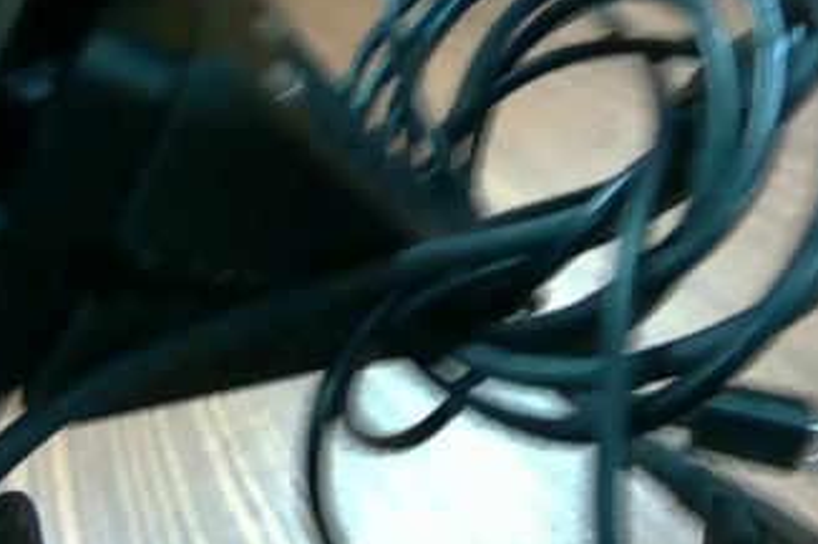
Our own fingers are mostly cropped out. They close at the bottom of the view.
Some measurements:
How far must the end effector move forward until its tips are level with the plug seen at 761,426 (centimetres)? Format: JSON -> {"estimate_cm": 2.2}
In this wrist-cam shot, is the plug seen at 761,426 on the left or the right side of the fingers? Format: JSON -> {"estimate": "right"}
